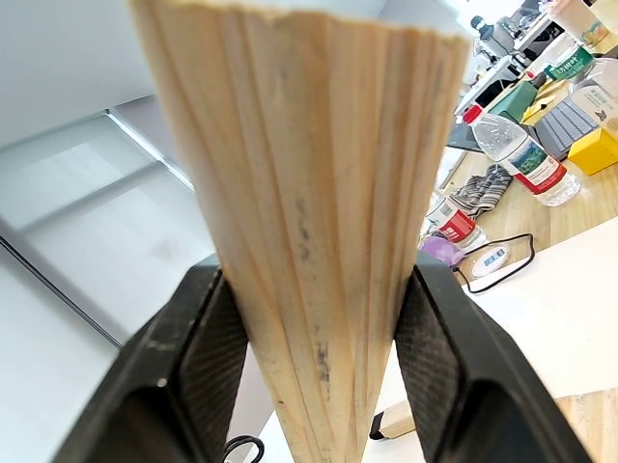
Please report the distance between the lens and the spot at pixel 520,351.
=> 0.056m
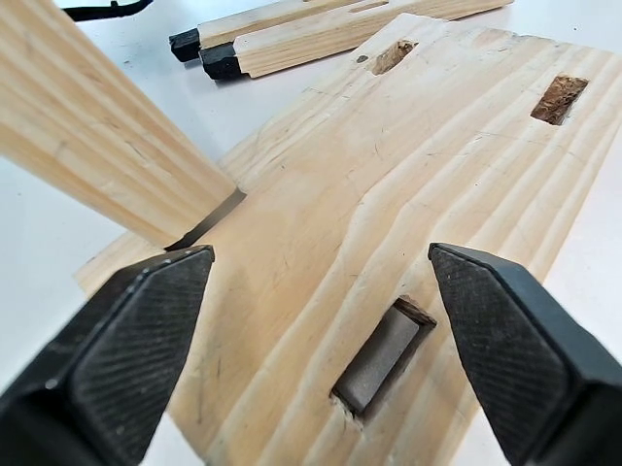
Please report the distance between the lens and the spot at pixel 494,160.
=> 0.121m
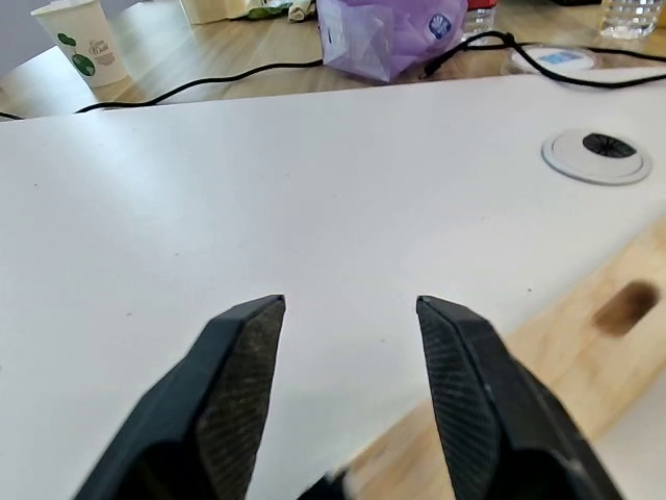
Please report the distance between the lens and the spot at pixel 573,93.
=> 0.261m
